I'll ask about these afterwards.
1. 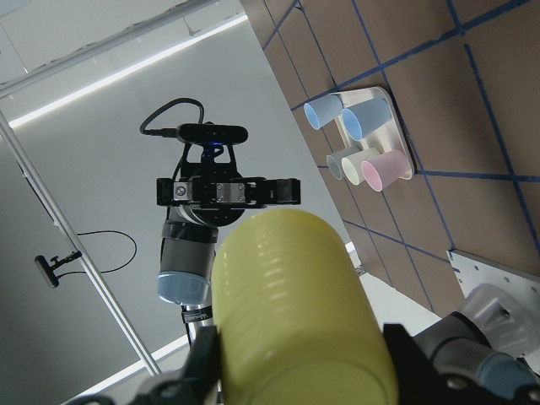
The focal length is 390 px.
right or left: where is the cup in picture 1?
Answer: right
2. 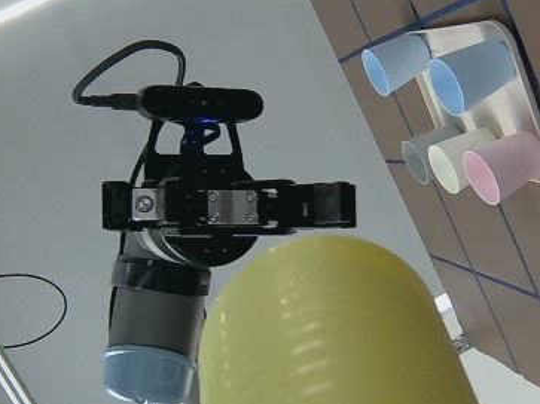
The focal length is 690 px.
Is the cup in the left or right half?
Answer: right
